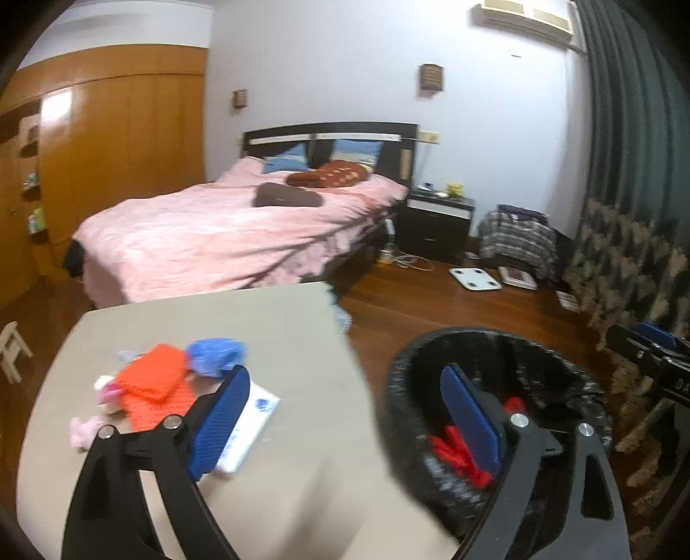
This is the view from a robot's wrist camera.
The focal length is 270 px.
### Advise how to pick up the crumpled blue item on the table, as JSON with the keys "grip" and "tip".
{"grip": "gentle pinch from above", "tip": "close the jaws around a raised fold, since it looks light and soft"}

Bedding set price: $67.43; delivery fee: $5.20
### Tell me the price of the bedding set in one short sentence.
The bedding set costs $67.43.

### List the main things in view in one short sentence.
There is a bed with pink bedding, a wooden wardrobe, a nightstand, a curtain, a table with a few small items on it, and a bin with a black liner.

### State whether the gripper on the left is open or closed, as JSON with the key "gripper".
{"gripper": "open"}

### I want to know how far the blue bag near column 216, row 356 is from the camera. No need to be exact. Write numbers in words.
twenty-seven centimetres

